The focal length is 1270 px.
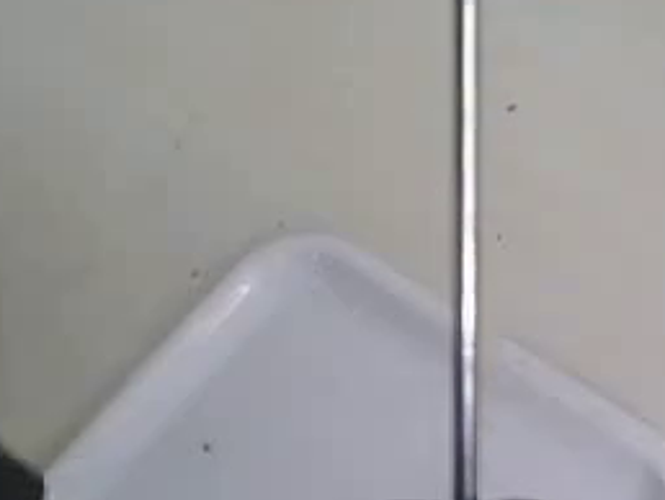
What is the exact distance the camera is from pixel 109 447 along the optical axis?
40.9 cm

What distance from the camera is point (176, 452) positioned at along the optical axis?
0.399 m

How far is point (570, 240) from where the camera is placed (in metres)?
0.369

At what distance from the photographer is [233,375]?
40.5 cm

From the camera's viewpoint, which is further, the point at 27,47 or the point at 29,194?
the point at 27,47

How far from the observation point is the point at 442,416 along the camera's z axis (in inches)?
13.93

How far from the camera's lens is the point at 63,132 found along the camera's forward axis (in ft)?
1.780

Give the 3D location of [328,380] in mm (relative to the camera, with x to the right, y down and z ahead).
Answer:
(-1, 39, 383)

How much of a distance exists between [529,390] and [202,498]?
106 mm

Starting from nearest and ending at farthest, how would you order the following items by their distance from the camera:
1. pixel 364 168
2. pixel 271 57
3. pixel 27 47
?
pixel 364 168
pixel 271 57
pixel 27 47

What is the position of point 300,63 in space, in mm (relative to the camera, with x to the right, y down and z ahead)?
(-12, -72, 489)

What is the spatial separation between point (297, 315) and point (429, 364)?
57 mm

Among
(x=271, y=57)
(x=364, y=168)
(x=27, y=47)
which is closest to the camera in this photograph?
(x=364, y=168)

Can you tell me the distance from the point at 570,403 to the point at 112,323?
189 millimetres

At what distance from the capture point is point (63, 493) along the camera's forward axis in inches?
15.97

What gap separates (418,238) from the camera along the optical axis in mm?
401

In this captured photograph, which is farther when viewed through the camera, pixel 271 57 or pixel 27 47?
pixel 27 47

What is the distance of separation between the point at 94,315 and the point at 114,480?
77 mm

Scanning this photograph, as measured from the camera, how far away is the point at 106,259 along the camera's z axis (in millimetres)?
477

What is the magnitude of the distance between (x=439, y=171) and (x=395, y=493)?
116mm

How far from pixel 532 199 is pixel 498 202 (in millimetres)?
11

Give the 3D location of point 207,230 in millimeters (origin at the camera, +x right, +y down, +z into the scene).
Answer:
(-44, -7, 458)
